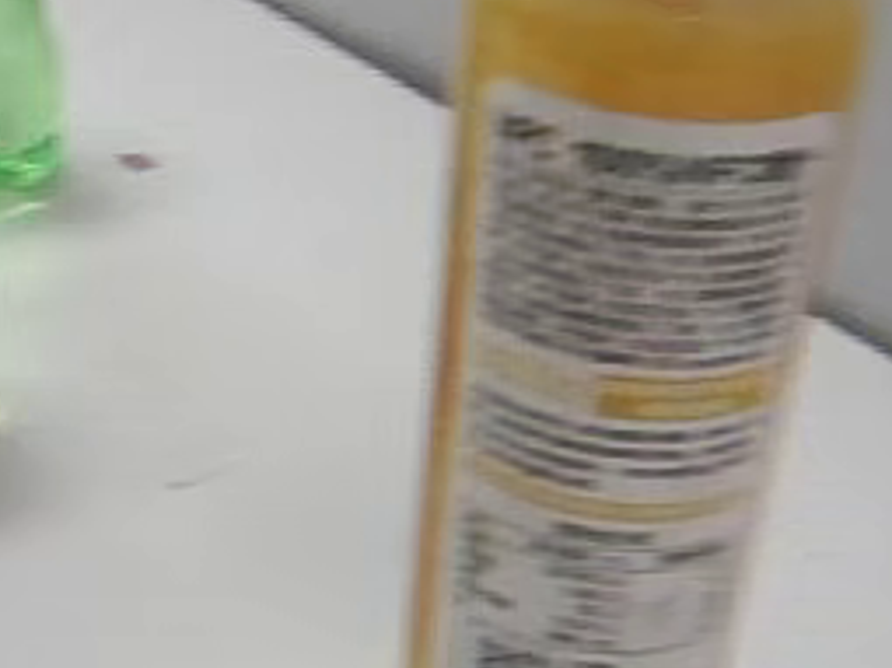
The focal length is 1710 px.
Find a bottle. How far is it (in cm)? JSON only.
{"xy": [669, 19], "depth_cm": 19.8}
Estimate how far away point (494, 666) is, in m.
0.248
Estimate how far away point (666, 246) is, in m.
0.208
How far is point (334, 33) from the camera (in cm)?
55.0
